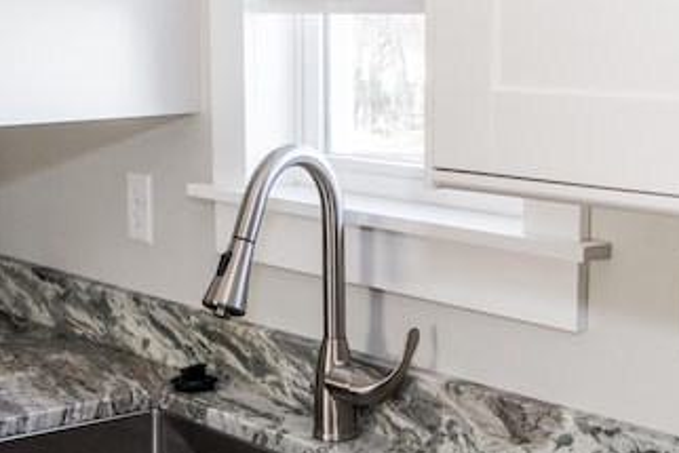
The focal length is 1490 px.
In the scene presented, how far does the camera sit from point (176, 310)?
2291 millimetres

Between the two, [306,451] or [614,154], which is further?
[306,451]

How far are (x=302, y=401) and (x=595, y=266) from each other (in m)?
0.54

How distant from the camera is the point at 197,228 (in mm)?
2269

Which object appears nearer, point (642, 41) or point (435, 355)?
point (642, 41)

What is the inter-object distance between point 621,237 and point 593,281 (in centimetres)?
6

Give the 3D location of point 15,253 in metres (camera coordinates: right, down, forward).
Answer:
(-0.60, 0.05, 2.74)

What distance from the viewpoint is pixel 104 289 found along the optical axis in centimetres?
245

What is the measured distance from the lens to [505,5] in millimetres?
1336

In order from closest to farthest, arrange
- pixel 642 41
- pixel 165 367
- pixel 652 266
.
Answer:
pixel 642 41, pixel 652 266, pixel 165 367

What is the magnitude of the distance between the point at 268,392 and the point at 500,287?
479 millimetres

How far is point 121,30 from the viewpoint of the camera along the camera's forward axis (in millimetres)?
2124

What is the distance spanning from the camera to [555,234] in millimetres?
1679

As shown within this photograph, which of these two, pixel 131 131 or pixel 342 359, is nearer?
pixel 342 359

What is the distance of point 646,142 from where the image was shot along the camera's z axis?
47.9 inches

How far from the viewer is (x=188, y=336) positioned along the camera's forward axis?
2269mm

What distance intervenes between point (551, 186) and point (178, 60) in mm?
1006

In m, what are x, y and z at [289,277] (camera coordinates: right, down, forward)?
(-0.07, 0.07, 2.09)

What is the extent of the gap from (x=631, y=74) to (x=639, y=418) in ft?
1.72

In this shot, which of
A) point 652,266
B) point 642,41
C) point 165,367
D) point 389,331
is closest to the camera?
point 642,41

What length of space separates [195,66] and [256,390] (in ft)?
1.61

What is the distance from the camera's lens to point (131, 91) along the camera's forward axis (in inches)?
84.6

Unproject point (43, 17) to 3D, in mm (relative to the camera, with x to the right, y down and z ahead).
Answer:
(-408, -287, 2049)
